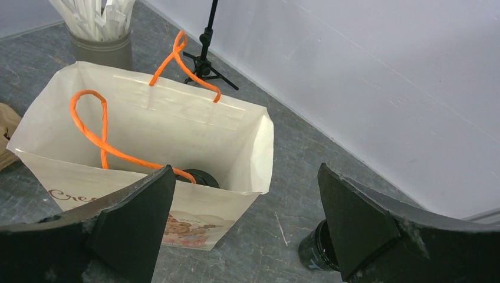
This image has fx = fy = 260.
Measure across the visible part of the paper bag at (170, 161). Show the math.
Physical size: about 22.1 cm
Opposite edges: (23, 117), (267, 191)
Size in the image = sqrt((267 - 23)^2 + (191 - 117)^2) = 255 px
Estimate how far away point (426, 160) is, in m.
0.628
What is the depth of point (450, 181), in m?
0.627
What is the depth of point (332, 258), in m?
0.424
